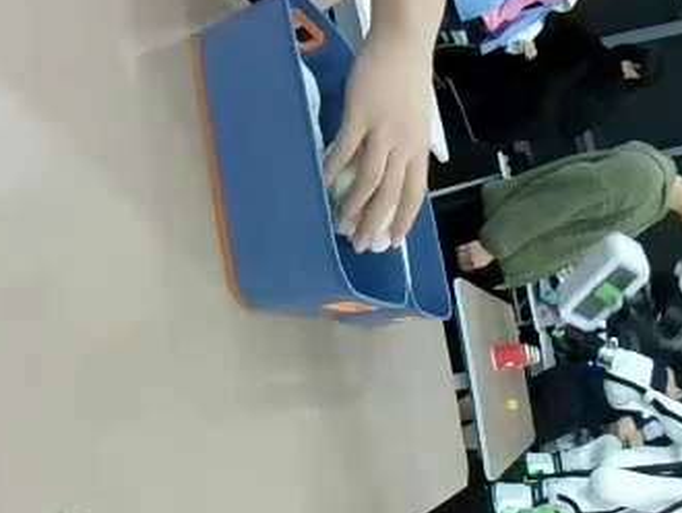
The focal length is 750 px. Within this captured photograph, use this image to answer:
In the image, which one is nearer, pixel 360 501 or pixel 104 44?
pixel 104 44

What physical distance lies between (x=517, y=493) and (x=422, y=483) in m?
1.21

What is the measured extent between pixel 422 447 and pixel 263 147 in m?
0.66

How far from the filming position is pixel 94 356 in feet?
1.48

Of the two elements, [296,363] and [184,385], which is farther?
[296,363]

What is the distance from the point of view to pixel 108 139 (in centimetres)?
50.4

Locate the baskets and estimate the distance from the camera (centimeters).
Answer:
(263,187), 59.3 centimeters

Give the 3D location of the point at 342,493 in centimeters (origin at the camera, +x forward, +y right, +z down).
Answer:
(75.0, 0.3, 24.4)

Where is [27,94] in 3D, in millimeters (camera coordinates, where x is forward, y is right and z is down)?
(435, -193, -105)

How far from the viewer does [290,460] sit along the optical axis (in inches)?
26.17

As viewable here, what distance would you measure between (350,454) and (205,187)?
0.35 metres

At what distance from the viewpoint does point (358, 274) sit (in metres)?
0.75

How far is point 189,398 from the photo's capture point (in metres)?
0.54

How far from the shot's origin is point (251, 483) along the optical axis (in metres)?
0.59

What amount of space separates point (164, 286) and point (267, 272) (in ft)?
0.28

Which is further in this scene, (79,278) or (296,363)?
(296,363)

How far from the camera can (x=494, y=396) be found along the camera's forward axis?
2310mm

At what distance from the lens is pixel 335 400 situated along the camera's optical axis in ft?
2.60
